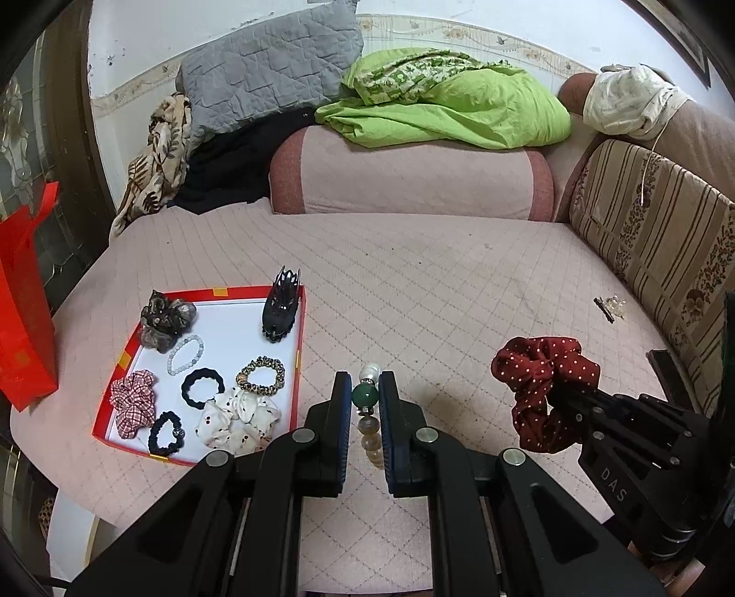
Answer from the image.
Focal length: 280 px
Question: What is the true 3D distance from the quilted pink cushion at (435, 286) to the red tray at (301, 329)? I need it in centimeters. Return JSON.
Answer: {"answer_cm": 22.4}

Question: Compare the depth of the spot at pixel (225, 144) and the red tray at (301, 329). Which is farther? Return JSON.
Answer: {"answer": "spot at pixel (225, 144)"}

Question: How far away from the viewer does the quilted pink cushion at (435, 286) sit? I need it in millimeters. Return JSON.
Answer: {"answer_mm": 445}

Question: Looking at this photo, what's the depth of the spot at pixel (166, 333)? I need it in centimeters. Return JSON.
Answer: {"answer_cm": 31.1}

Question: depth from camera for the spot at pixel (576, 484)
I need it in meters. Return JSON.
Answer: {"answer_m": 0.197}

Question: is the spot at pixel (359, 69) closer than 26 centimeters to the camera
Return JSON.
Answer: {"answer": false}

